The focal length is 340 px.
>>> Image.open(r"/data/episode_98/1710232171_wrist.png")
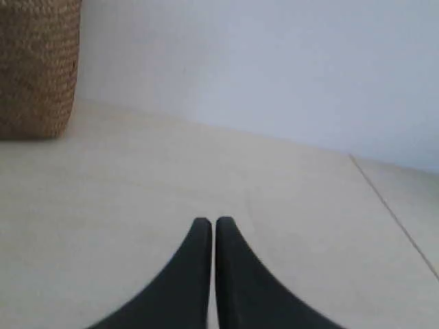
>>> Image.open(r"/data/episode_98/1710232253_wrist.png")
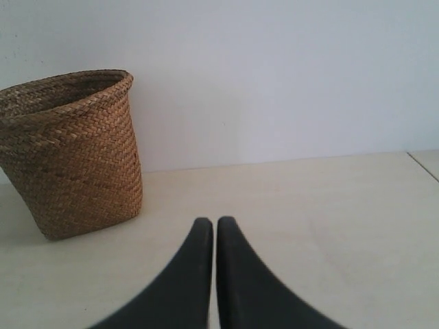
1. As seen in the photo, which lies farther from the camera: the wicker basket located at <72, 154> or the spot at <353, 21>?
The spot at <353, 21>.
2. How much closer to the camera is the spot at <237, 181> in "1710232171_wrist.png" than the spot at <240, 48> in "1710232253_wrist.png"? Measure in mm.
99 mm.
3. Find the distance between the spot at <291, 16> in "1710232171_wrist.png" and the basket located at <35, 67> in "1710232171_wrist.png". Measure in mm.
420 mm.
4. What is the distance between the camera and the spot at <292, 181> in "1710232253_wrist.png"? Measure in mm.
675 mm.
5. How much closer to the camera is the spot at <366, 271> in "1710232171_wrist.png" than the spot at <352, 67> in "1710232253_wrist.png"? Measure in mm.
229 mm.
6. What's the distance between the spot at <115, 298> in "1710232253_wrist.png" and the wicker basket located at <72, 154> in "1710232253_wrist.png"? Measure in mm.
214 mm.
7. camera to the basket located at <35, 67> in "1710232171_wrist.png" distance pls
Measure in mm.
449 mm.
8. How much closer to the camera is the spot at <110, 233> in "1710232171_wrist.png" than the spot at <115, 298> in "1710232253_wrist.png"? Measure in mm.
75 mm.
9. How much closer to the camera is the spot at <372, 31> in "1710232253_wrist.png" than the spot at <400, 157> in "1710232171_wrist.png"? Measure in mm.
132 mm.
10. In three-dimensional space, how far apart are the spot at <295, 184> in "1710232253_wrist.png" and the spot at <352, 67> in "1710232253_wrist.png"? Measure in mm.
252 mm.
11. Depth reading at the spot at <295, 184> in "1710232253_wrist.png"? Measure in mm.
666 mm.
